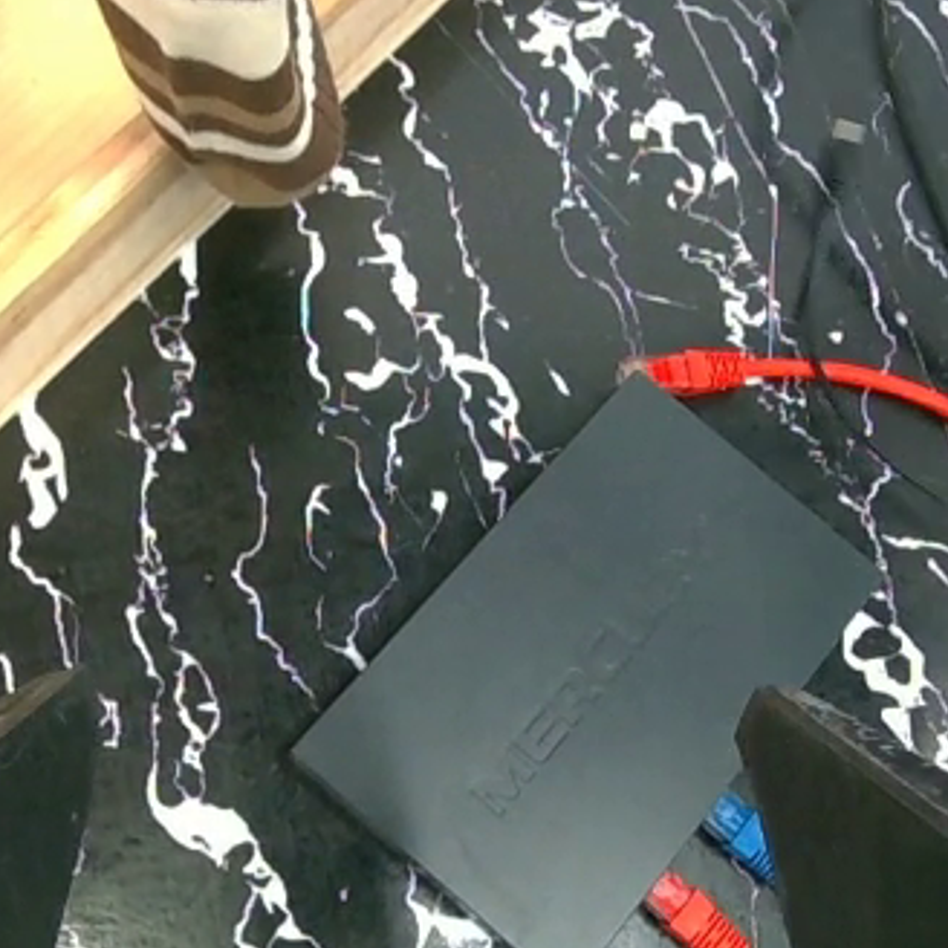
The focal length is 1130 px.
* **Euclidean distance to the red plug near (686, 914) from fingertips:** 0.195 m.
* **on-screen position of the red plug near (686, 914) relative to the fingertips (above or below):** Below.
